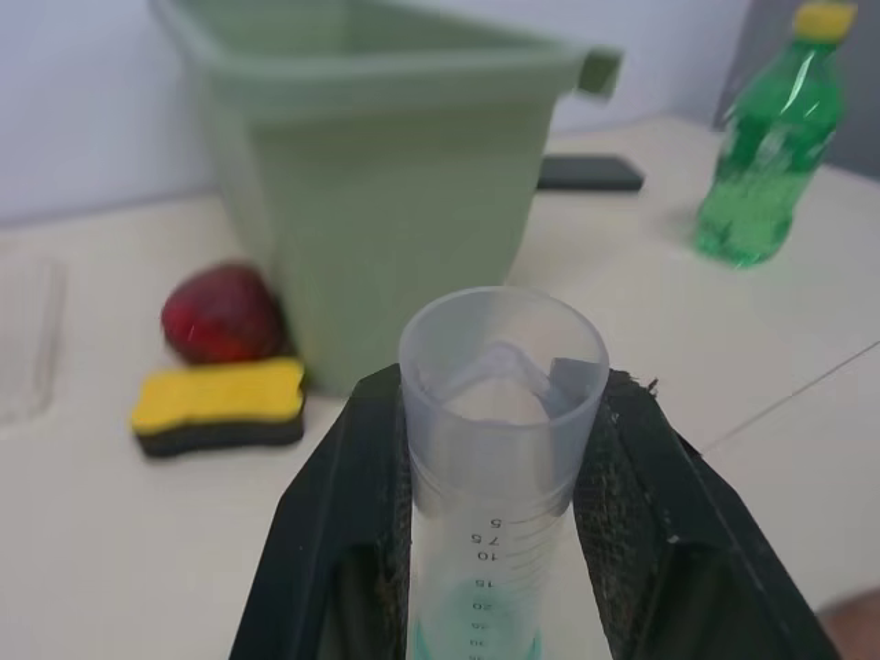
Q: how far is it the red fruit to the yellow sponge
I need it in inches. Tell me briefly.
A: Roughly 1.7 inches in a straight line.
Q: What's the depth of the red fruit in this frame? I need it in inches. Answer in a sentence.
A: That's 9.7 inches.
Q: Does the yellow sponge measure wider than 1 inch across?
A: yes
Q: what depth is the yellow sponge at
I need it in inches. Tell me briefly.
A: Maybe 9.1 inches.
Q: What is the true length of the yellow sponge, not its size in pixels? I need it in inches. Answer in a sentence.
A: My estimate is 2.8 inches.
